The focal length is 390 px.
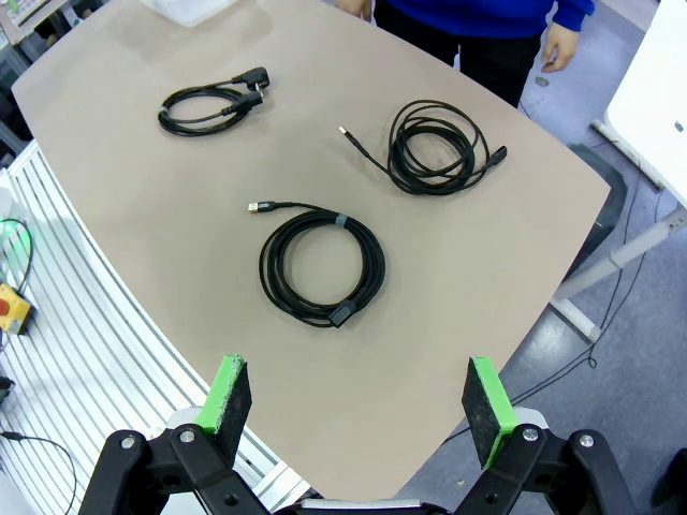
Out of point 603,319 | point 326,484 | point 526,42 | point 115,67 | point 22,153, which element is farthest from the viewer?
point 603,319

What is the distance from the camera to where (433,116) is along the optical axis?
542 mm

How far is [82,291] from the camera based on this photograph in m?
0.626

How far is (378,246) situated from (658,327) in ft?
5.092

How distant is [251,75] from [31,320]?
653mm

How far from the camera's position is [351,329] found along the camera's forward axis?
1.477ft

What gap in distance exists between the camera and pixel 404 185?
19.43 inches

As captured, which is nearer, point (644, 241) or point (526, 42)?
point (526, 42)

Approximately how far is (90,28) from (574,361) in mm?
1864

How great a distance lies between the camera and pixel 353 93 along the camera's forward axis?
1.835 feet

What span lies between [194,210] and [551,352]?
1296 millimetres

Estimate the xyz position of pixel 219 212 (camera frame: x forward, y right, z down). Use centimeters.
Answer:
(50.1, -17.0, -7.4)

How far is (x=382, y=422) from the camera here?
1.365 ft

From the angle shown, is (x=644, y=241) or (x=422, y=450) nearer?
(x=422, y=450)

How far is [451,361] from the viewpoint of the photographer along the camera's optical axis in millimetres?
435

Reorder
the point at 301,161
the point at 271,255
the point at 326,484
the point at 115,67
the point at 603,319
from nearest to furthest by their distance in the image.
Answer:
1. the point at 326,484
2. the point at 271,255
3. the point at 301,161
4. the point at 115,67
5. the point at 603,319

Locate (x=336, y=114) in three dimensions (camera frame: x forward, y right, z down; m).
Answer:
(0.547, -0.014, -0.229)

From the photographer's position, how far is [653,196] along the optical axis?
1463 mm

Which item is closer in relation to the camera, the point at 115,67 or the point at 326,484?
the point at 326,484

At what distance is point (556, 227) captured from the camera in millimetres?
484

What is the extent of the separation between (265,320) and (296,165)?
0.215 m

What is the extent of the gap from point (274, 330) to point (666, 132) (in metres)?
0.818

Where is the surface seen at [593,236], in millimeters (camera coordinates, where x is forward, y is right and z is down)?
(1008, 749, -96)
